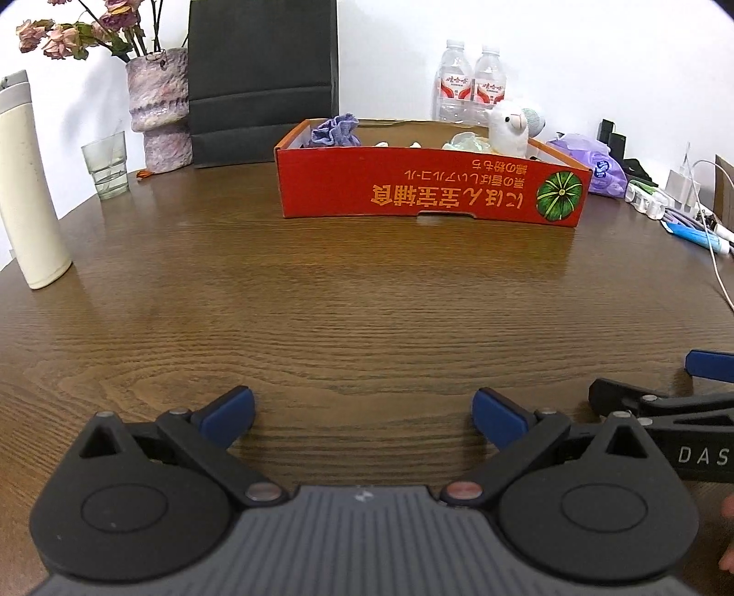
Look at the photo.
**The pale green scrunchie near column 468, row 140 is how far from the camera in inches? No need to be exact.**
16 in

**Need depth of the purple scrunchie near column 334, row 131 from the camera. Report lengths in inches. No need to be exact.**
14 in

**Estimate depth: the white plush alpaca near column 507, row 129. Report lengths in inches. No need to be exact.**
14 in

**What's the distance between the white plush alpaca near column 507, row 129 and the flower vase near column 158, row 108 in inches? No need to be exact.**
22 in

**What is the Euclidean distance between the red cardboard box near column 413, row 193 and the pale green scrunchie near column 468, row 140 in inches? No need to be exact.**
7 in

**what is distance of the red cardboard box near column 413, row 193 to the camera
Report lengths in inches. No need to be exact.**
12 in

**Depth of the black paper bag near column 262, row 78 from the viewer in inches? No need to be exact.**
17 in

